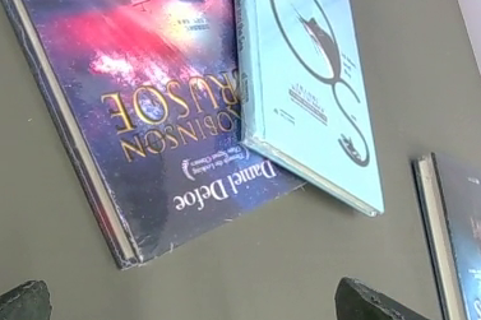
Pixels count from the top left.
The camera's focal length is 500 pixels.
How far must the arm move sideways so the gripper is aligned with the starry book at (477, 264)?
Around 10.3 inches right.

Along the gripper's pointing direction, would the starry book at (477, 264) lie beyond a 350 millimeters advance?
nope

